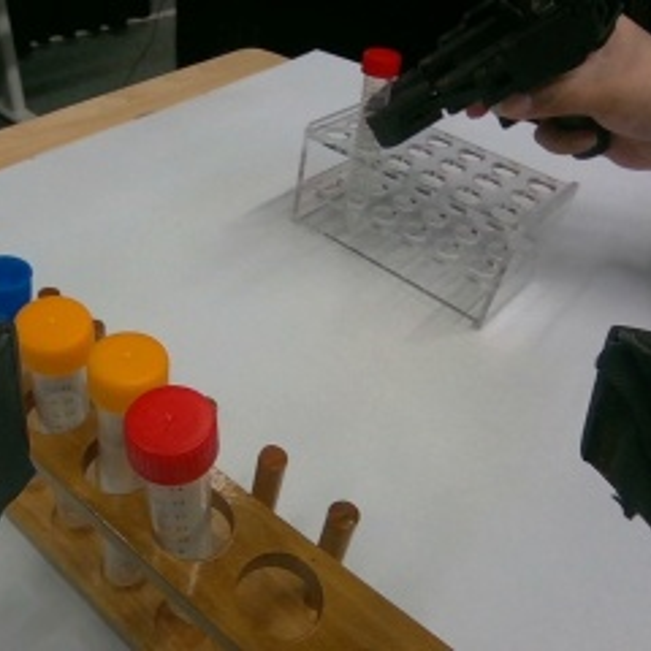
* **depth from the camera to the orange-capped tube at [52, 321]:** 16.0 cm.
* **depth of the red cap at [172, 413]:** 13.4 cm.
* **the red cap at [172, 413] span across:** 2.0 cm.
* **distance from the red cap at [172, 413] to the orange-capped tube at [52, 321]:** 5.0 cm.
